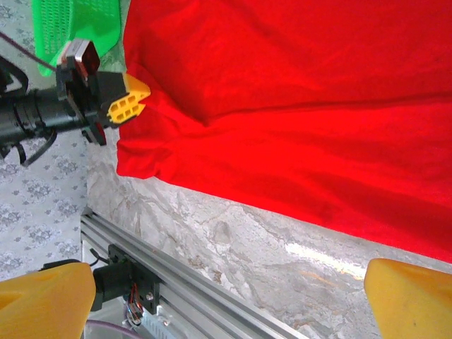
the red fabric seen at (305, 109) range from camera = 10.0 inches
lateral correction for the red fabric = right
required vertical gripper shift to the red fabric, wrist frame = up by 0.5 inches
